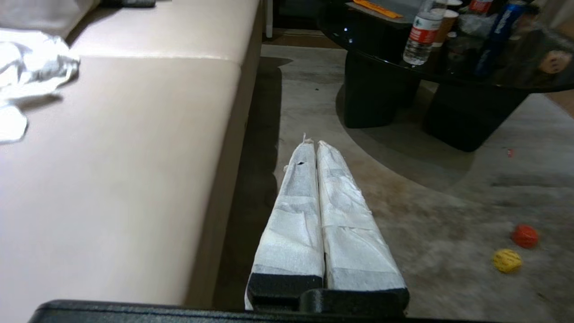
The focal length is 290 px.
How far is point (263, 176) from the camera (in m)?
1.06
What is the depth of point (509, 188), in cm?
108.8
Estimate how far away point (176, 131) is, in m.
0.53
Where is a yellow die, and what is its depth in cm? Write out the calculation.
Pixel: (507, 260)
Endpoints: (497, 269), (515, 252)
Span in pixels = √((515 - 497)² + (269 - 252)²) = 25 px
True span ≈ 7.0 cm
Distance = focal length · true span / span in pixels = 290 · 7.0 / 25 = 81.2 cm
